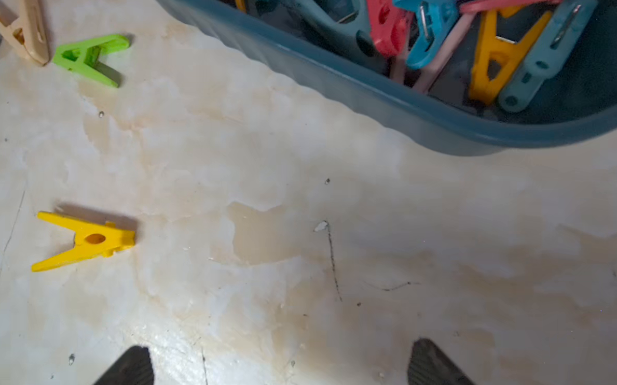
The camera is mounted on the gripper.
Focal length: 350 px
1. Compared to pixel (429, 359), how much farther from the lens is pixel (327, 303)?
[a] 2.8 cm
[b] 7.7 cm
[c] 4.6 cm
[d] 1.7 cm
[b] 7.7 cm
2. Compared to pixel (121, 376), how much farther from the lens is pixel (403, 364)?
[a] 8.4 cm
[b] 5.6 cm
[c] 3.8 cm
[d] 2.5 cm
[a] 8.4 cm
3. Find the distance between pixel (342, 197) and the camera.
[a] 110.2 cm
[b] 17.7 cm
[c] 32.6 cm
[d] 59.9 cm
[b] 17.7 cm
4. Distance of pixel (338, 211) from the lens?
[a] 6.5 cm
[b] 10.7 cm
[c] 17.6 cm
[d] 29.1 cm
[c] 17.6 cm
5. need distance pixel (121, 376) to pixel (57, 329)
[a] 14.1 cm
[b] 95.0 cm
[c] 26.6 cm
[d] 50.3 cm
[a] 14.1 cm
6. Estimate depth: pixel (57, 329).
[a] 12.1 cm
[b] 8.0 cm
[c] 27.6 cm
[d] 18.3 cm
[d] 18.3 cm
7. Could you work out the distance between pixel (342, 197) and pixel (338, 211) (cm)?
0.7 cm
